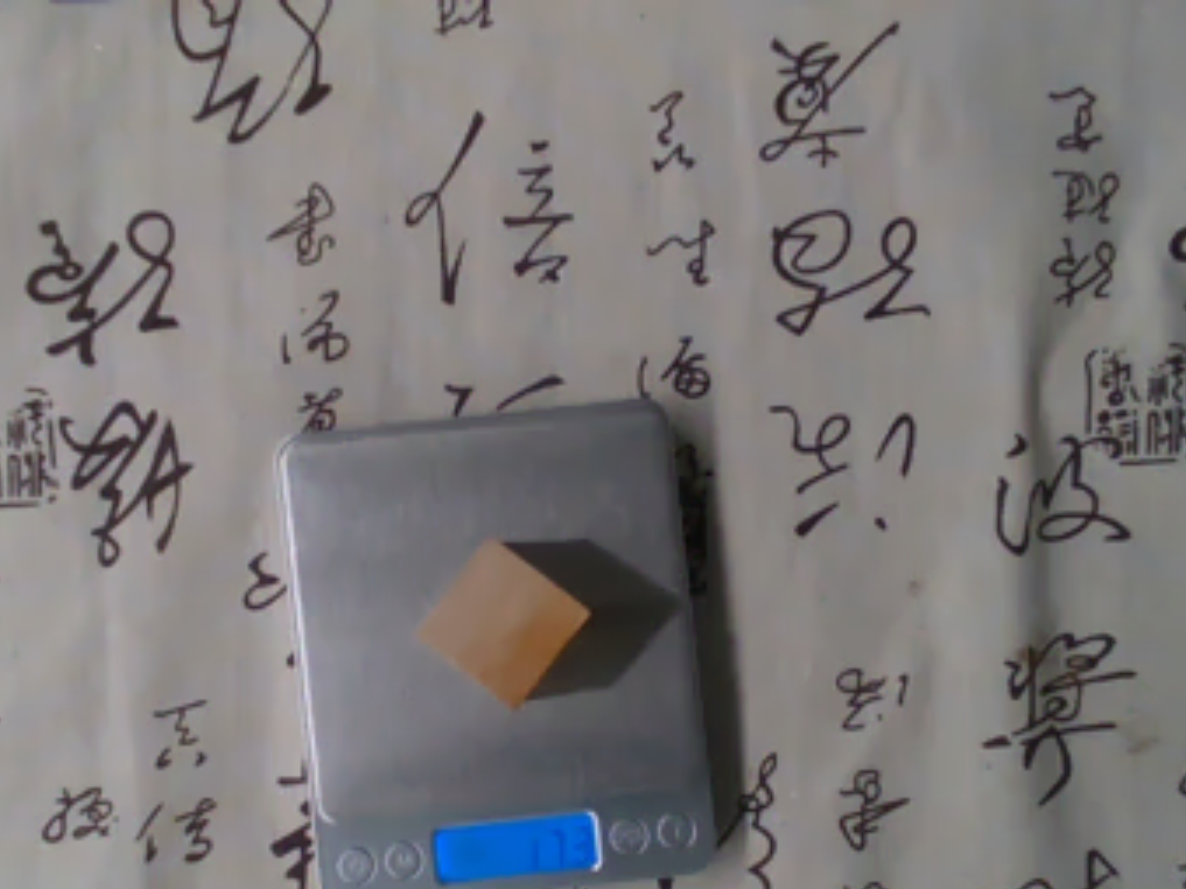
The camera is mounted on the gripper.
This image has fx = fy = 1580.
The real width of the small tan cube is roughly 3 centimeters.
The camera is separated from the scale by 41 centimeters.
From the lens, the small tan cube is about 38 centimeters away.
